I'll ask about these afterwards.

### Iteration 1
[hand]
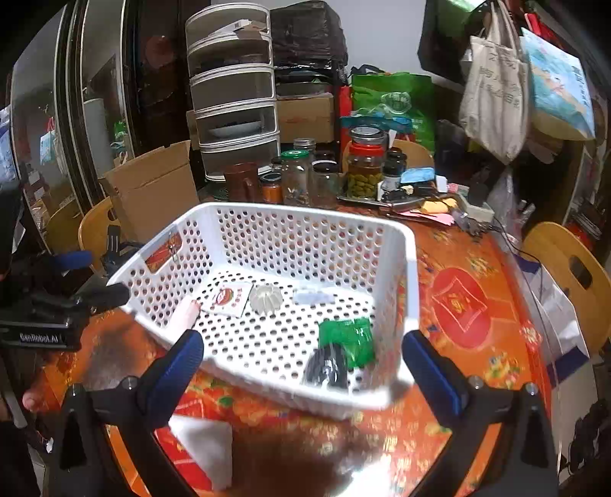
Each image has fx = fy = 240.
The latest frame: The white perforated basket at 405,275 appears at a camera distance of 19.5cm.

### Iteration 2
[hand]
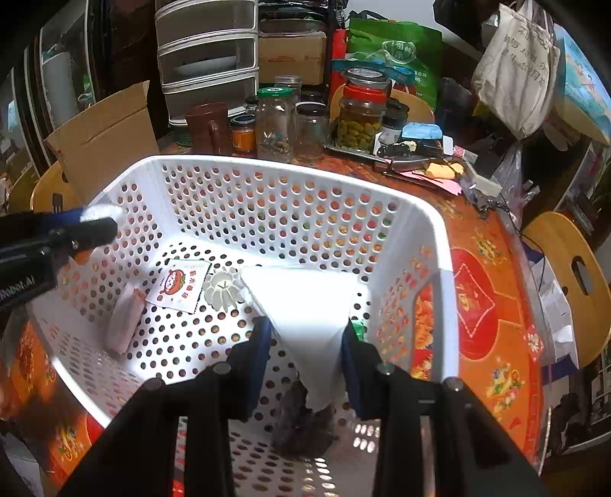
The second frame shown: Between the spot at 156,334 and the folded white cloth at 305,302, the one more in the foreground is the folded white cloth at 305,302.
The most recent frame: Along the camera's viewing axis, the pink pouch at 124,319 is 18.9cm out.
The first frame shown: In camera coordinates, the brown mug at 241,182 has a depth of 50.0cm.
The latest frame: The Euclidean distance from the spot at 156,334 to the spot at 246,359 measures 18.0cm.
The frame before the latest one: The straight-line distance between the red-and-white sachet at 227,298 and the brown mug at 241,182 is 29.5cm.
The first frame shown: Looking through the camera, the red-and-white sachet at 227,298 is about 32.6cm away.
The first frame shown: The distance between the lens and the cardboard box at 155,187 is 44.7cm.
